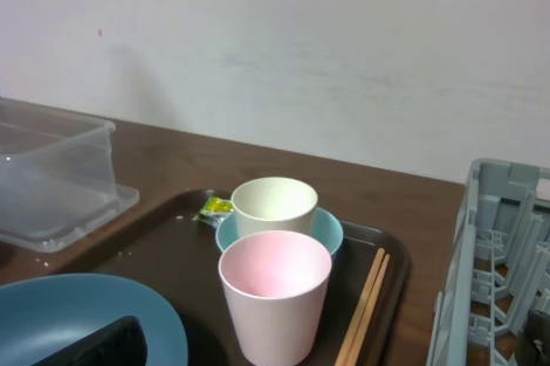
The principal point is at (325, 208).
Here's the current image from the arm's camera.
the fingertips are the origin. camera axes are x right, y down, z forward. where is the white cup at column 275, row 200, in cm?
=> (-4.6, -4.3, 26.3)
